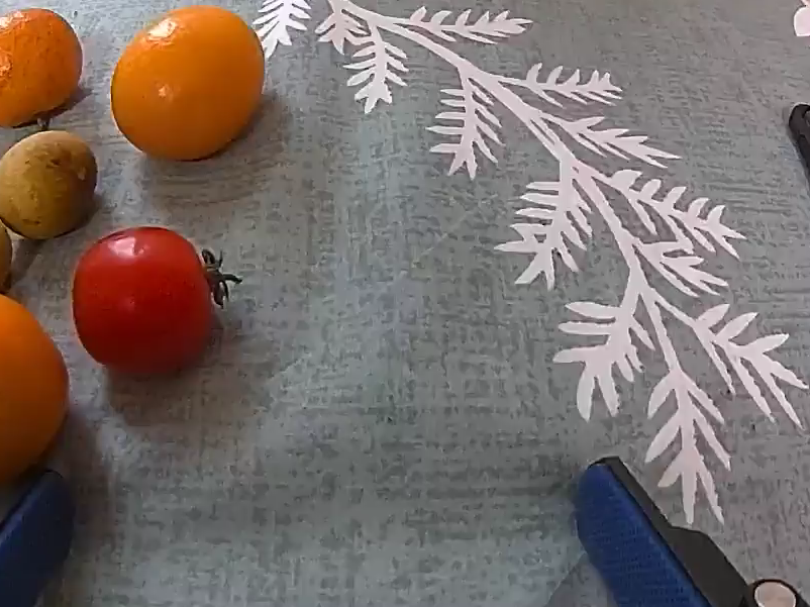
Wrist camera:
<question>Give me the width of the tomato @ (145, 293), please.</question>
<answer>0.029 metres</answer>
